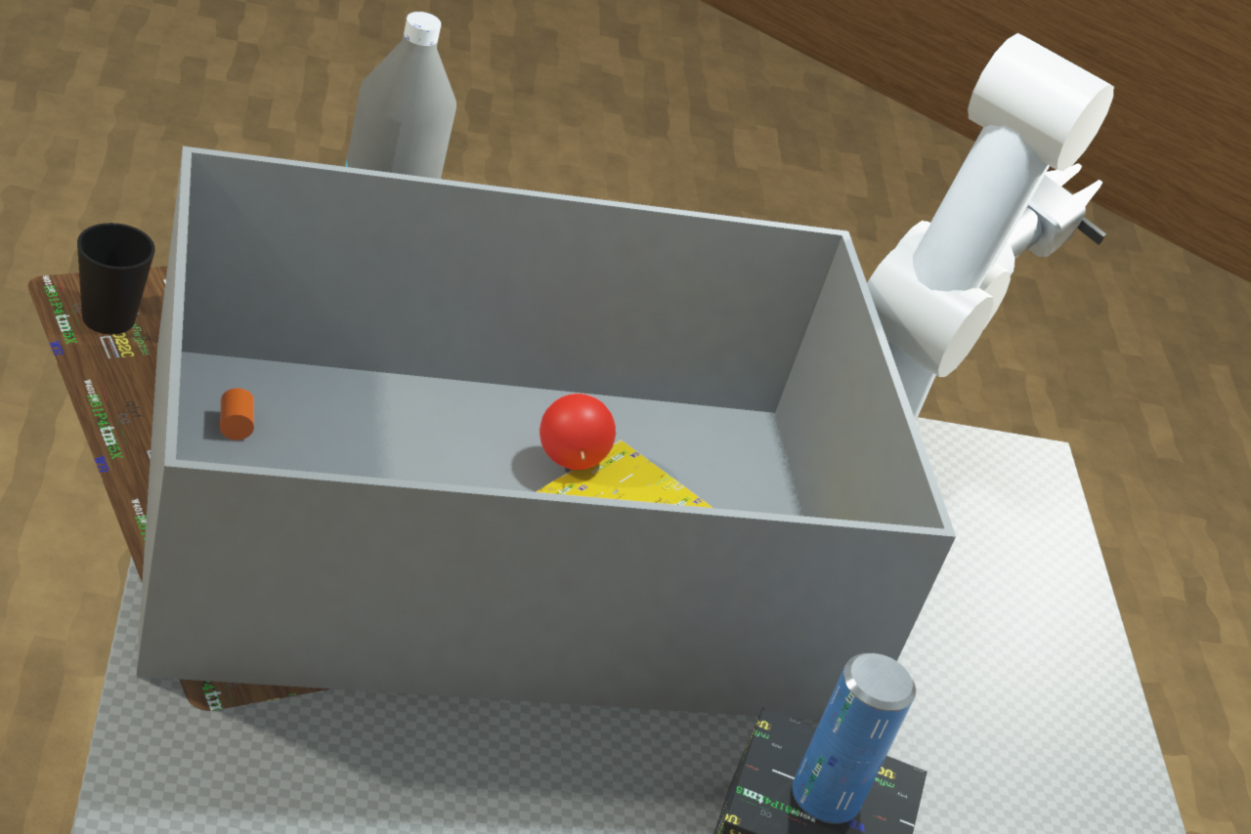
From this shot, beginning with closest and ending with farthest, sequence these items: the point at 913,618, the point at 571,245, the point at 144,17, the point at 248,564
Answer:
the point at 248,564 → the point at 913,618 → the point at 571,245 → the point at 144,17

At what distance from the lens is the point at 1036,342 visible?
12.918ft

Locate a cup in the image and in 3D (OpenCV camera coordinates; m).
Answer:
[112, 275], at (-0.452, -0.125, 1.814)

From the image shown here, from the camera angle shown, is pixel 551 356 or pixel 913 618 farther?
pixel 551 356

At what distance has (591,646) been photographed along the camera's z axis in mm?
1618

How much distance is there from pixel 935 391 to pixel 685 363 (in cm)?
185.1

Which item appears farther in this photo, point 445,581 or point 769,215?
point 769,215

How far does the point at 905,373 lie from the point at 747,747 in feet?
1.460

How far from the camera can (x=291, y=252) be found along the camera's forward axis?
1.812 m

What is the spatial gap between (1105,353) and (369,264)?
242.8 cm

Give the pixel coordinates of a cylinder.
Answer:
[237,414]

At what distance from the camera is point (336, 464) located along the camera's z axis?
5.921 ft

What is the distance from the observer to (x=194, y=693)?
1575mm

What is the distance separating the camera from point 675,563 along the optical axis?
156.8 centimetres

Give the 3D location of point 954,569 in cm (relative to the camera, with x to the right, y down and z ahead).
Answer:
(30.4, 14.2, 190.4)

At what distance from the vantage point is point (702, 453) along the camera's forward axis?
6.358 feet

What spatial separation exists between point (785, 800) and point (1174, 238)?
308.9 centimetres

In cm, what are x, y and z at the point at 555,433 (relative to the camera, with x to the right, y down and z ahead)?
(-6.2, 1.4, 181.7)

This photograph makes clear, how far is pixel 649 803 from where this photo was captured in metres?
1.602
